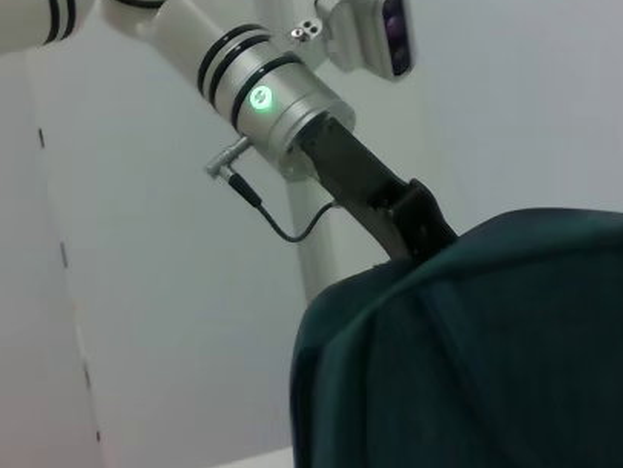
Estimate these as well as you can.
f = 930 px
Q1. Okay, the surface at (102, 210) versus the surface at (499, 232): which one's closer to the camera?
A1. The surface at (499, 232).

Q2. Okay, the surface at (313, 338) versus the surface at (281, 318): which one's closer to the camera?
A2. The surface at (313, 338).

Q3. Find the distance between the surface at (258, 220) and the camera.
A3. Approx. 4.5 feet.

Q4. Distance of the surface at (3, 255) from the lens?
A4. Approx. 4.3 feet.

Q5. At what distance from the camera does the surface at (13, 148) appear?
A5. Approx. 4.3 feet.

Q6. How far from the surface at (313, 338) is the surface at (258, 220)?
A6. Approx. 3.2 feet.

